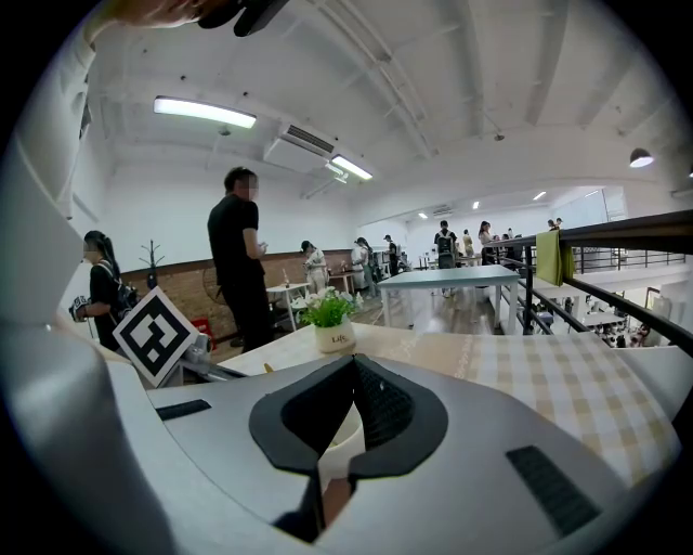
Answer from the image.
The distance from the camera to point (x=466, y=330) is 1.36 meters.
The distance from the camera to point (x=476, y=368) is 0.23 meters.
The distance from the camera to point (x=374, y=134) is 2.14 meters.
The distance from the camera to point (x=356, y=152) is 2.54 meters.
